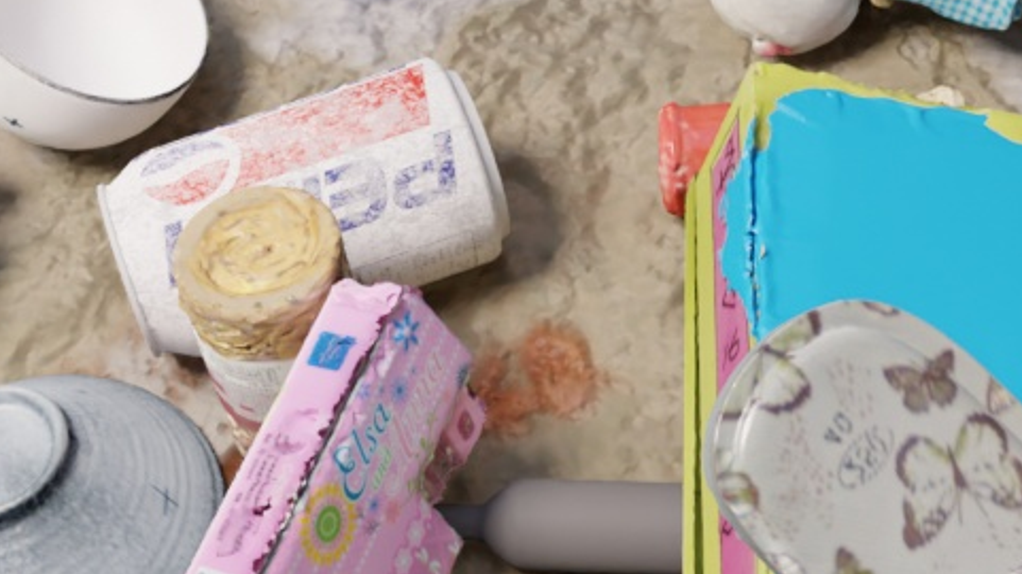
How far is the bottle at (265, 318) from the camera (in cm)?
65.2
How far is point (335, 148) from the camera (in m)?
0.670
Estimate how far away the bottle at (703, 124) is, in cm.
70.5
